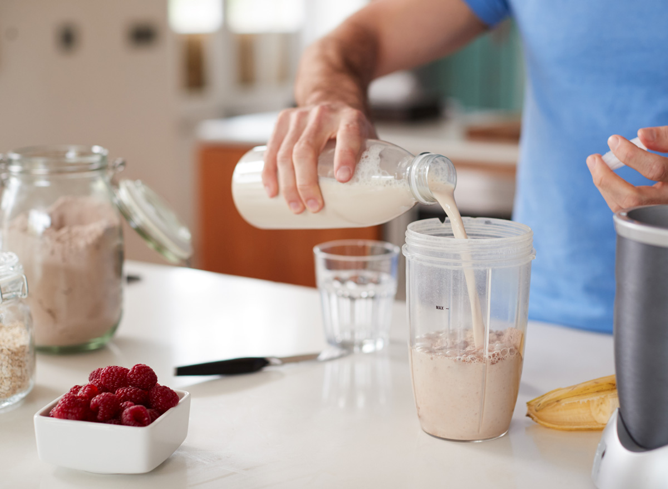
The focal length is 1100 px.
Along its longest axis, the glass milk bottle at (352, 198) measures 18.7 cm.
The real width of the glass milk bottle at (352, 198) is roughly 7.2 cm.
Width-wise, the clear plastic blender cup at (453, 332) comes in at 8.7 cm.
